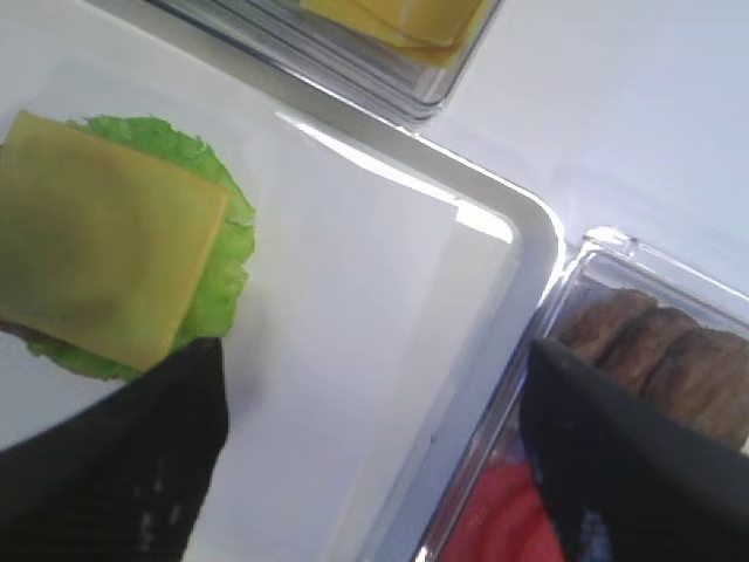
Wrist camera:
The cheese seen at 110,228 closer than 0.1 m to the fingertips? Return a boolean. False
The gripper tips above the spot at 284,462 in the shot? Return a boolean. True
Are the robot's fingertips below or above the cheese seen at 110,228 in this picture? Below
